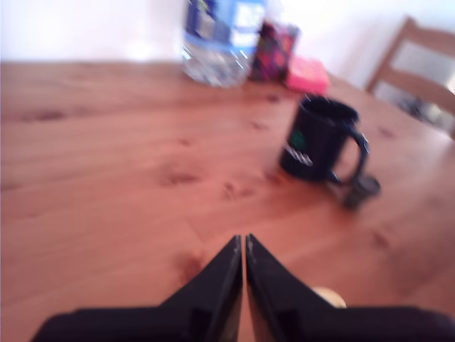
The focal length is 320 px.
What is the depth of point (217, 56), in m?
0.63
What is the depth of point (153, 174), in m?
0.40
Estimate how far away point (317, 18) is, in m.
0.85
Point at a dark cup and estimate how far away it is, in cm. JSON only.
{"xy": [324, 122], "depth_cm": 39.6}
